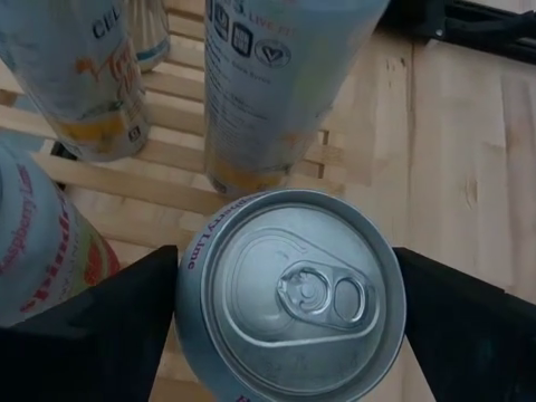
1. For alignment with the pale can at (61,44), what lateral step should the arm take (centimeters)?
8.3 left
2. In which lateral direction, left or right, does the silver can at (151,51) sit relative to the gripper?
left
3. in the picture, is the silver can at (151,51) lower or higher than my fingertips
Higher
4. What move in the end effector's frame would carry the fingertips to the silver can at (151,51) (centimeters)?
8.2 left / 6.9 up / 16.2 forward
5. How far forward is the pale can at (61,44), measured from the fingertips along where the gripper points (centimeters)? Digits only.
4.8
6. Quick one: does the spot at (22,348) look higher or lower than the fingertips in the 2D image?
Lower
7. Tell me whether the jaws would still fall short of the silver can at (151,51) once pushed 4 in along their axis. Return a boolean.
True
